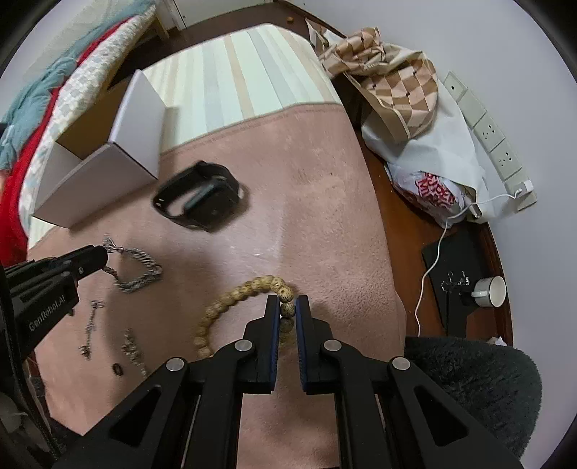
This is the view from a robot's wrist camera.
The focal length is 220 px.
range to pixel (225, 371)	2.4 inches
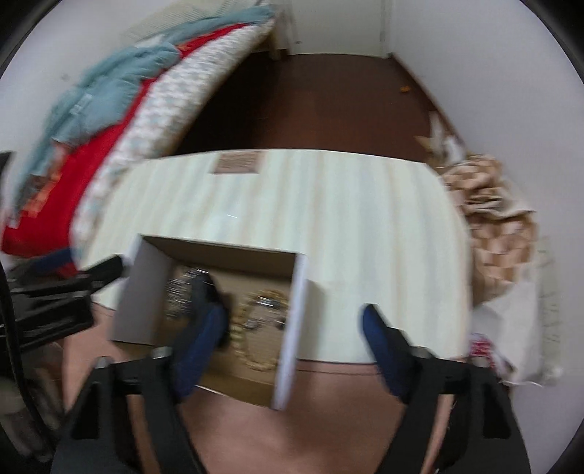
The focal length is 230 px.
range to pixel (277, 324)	8.6 inches
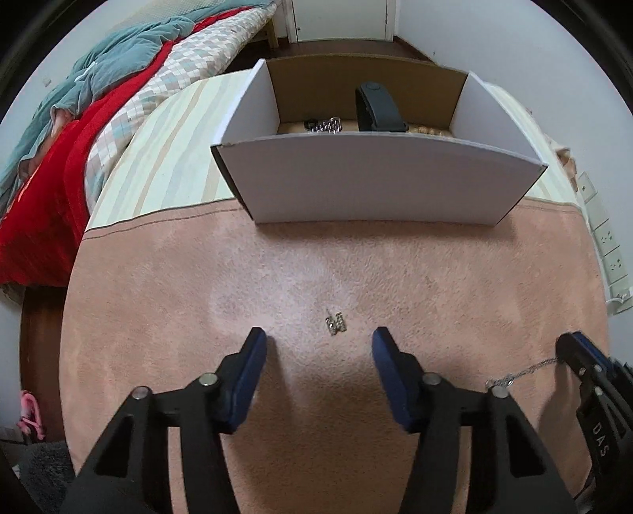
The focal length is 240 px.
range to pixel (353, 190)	5.0 inches
